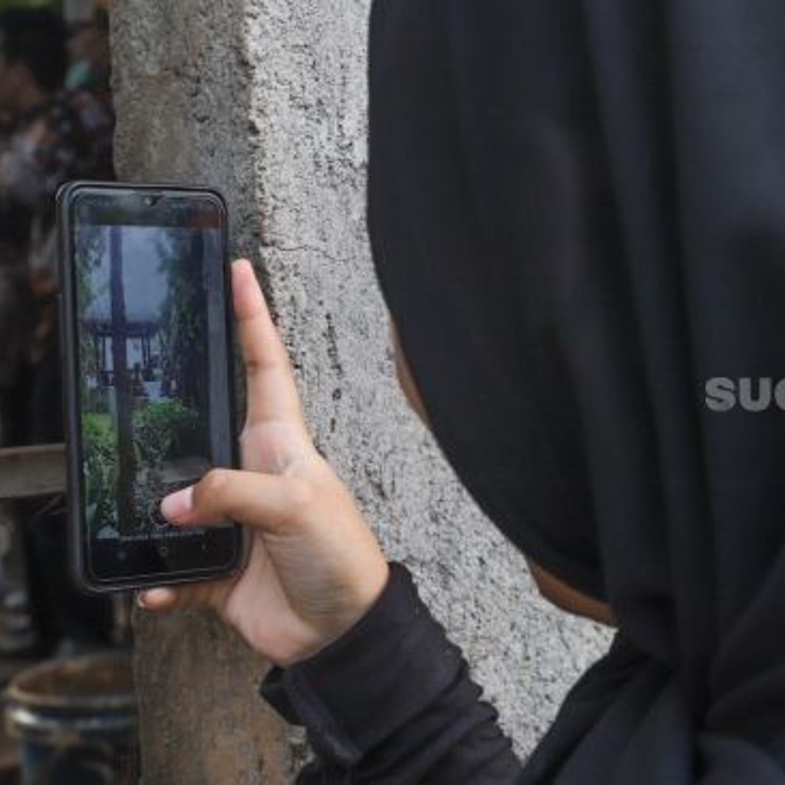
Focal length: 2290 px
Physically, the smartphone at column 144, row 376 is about 16 cm in length.
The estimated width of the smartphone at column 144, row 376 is 7 cm.
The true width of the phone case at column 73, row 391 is 7 cm.
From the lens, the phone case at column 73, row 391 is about 91 cm away.
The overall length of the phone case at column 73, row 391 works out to 16 cm.
